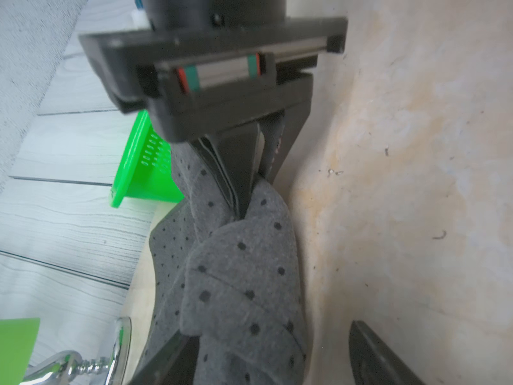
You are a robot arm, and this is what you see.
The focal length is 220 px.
In the image from the wrist camera, what shift lines the gripper up on the cloth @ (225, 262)? A rough figure will do.
2 cm to the left and 2 cm up, then it's aligned.
Depth of the cloth from the viewer? A rough figure will do.
Close to 10 cm.
